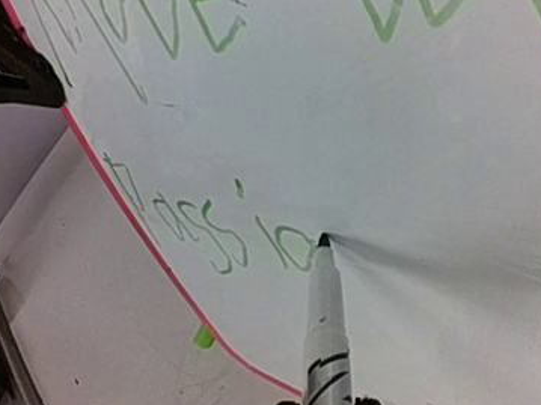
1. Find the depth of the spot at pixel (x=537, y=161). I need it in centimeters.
8
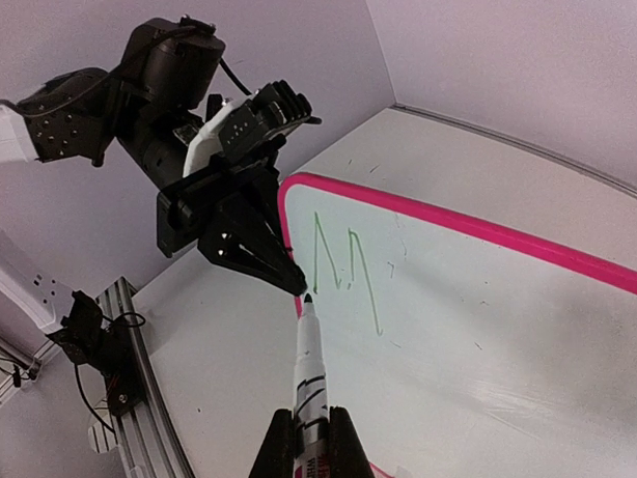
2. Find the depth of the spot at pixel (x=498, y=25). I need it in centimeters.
47
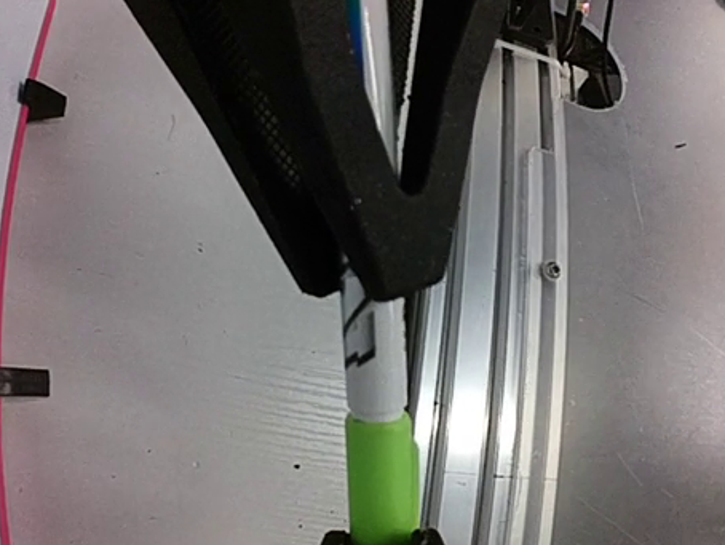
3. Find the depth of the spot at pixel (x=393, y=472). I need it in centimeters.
8
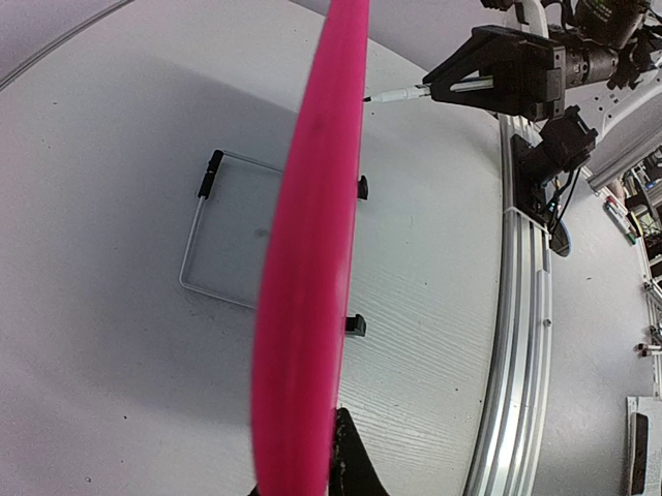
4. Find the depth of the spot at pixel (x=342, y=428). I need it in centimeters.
8
